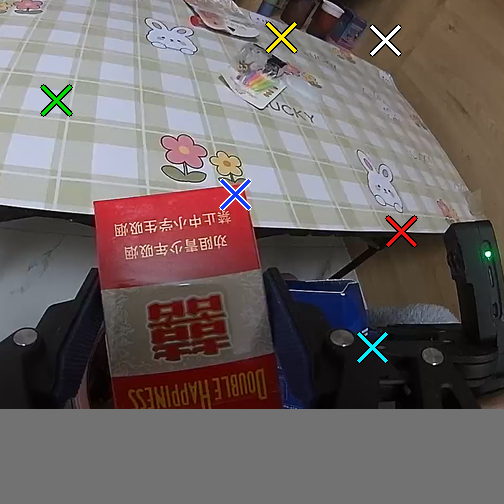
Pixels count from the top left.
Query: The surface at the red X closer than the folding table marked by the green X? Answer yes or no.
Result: no
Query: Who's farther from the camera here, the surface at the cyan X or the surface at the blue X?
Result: surface at the blue X
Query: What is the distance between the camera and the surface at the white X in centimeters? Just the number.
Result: 84.4
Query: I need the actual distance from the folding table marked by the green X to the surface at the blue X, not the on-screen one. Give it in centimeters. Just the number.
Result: 21.6
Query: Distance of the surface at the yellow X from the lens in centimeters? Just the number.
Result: 61.2
